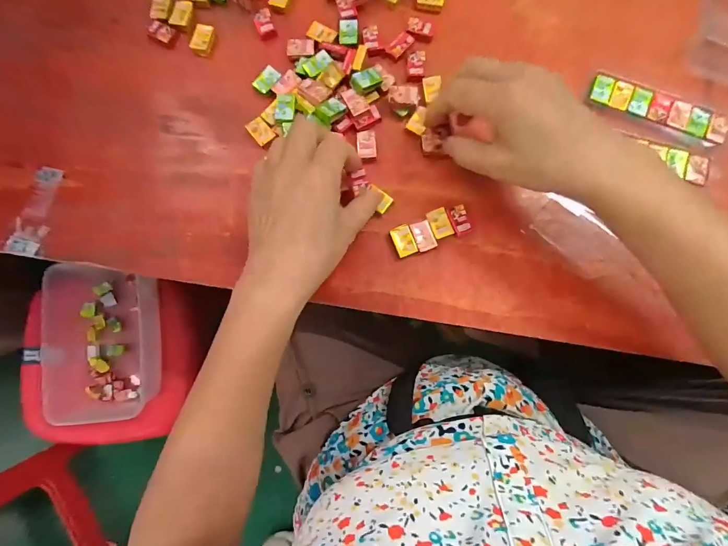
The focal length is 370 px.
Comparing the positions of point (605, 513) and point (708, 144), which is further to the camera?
point (708, 144)

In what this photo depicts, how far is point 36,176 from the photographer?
33.3 cm

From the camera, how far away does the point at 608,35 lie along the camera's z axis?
339mm

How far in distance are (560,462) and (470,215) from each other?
0.633 ft

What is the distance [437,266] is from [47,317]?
602mm

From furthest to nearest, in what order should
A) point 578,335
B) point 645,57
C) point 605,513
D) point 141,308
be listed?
point 141,308 → point 645,57 → point 578,335 → point 605,513

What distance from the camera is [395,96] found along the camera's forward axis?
32.0 centimetres

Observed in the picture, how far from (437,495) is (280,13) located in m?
0.42

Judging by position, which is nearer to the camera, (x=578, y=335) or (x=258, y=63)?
(x=578, y=335)

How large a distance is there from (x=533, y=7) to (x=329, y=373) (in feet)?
1.32

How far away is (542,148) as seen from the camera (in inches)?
8.83

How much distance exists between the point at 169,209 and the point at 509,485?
34.4 centimetres

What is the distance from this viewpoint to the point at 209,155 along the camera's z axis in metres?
0.34

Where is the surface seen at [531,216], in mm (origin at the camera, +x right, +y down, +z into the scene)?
(148, -49, 323)

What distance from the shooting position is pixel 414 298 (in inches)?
12.31

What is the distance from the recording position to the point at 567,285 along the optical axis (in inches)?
12.31

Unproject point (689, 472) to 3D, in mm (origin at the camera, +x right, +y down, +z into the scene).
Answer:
(354, 216, 398)

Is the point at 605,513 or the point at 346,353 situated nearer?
the point at 605,513

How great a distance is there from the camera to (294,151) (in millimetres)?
257

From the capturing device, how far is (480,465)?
22.3 cm

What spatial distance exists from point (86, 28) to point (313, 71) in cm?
23.6

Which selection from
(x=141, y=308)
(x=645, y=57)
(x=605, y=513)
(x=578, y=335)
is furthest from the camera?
(x=141, y=308)

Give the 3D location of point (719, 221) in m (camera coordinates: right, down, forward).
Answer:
(0.211, -0.031, 0.218)
